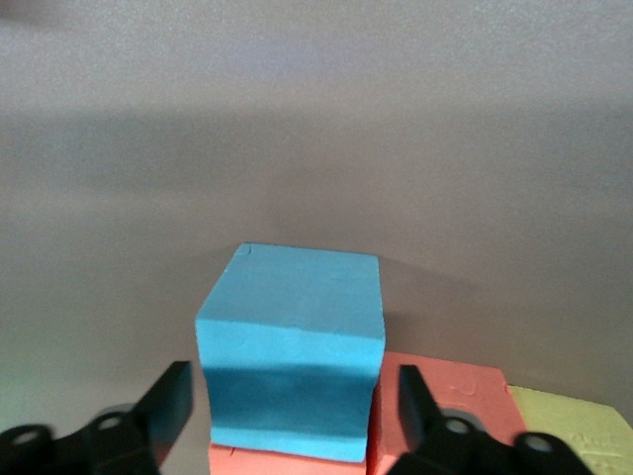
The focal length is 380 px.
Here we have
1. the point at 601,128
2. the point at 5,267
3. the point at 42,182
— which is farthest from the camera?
the point at 5,267

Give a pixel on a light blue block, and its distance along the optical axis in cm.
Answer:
[288,336], 12.1 cm

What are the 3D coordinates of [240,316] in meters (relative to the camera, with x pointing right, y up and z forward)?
(-0.025, -0.024, 0.123)

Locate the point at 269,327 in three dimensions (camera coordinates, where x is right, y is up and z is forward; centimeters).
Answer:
(-1.6, -2.7, 12.0)

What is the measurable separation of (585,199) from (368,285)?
93 mm

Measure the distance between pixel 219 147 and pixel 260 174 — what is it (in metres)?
0.02

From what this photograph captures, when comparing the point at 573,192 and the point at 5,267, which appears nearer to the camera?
the point at 573,192

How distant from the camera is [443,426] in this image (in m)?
0.11

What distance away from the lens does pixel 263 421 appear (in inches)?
5.45

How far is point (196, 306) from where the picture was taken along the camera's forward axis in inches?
7.53

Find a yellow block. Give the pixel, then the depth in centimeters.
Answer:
[580, 426], 17.6 centimeters

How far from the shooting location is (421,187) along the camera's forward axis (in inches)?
6.09

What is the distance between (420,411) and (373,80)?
0.11 m

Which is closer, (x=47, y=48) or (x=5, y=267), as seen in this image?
(x=47, y=48)

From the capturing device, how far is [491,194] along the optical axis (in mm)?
153

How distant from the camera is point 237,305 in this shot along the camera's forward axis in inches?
5.05

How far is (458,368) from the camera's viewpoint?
0.19 metres

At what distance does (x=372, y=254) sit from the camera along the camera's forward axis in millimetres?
170

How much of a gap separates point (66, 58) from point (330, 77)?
103 millimetres
